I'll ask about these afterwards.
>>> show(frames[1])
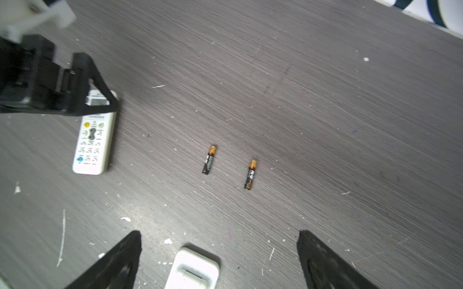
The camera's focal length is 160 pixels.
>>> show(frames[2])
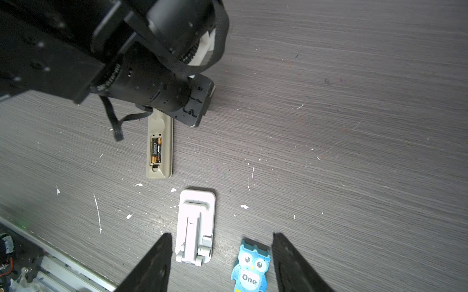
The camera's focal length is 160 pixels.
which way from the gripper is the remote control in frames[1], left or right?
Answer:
left
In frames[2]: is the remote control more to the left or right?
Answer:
left
